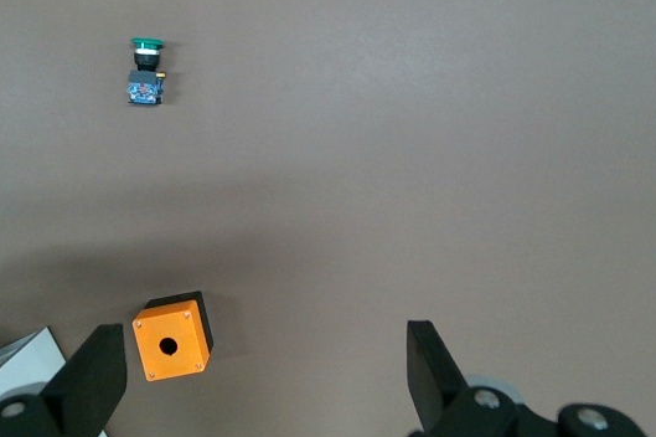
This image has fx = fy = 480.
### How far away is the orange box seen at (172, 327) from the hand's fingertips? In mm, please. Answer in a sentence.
The Euclidean distance from the gripper fingertips to the orange box is 449 millimetres.

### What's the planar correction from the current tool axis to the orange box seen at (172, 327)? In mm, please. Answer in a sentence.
To line the gripper up with the orange box seen at (172, 327) in its own frame, it should move 134 millimetres to the left and 188 millimetres down.

